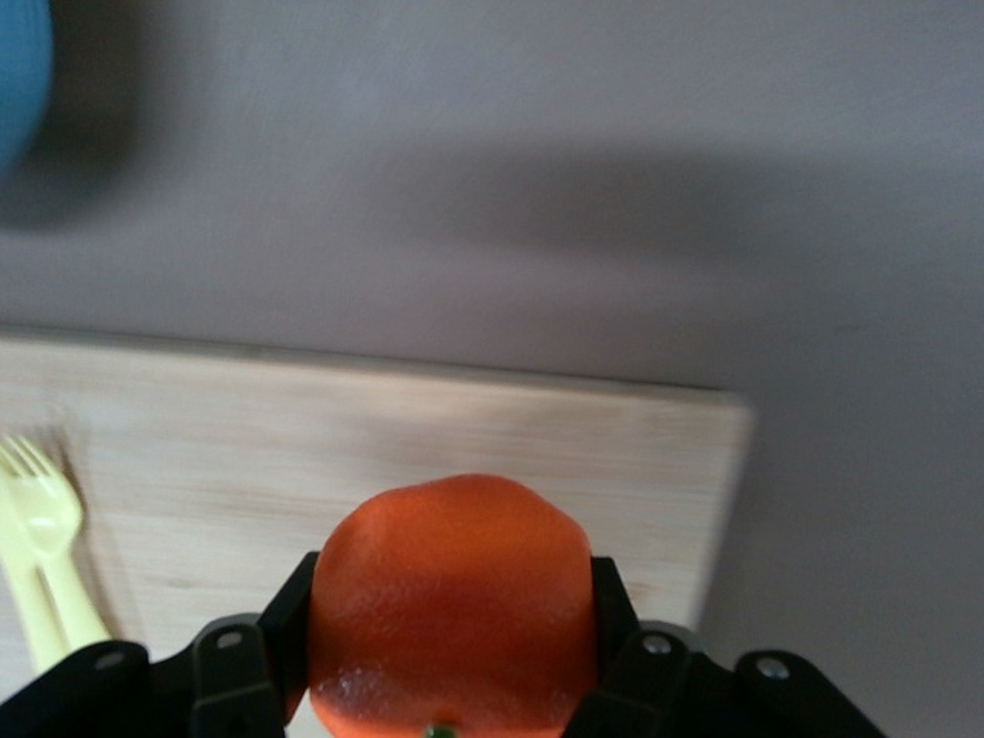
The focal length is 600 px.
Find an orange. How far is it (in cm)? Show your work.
Pixel: (452, 603)
Edge pixels: (311, 606), (592, 606)
Size in the image = 592 - 311 = 281 px
Physical size: about 6.1 cm
Distance = focal length * physical size / size in the image = 600 * 6.1 / 281 = 13.0 cm
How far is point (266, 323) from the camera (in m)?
0.224
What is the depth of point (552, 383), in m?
0.223
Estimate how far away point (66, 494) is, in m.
0.235
